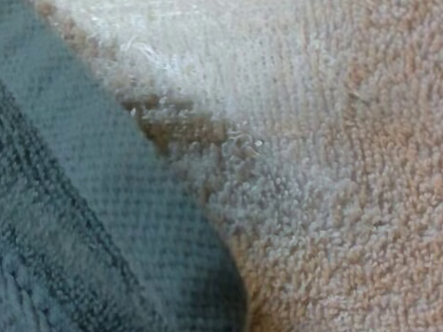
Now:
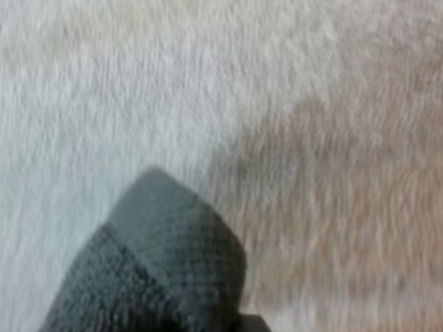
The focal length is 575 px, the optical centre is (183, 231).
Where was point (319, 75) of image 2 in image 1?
out of view
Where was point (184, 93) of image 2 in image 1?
out of view
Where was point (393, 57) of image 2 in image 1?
out of view
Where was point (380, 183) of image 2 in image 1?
out of view
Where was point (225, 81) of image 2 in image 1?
out of view
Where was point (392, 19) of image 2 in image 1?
out of view
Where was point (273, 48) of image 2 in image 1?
out of view
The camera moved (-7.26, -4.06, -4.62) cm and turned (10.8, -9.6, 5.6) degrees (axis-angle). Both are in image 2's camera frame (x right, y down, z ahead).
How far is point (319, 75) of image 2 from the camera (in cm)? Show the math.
Same point in image 1: out of view, so can't triangulate
Estimated depth ≈ 21.3 cm
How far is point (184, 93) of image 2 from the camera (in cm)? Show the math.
Same point in image 1: out of view, so can't triangulate
Estimated depth ≈ 22.7 cm
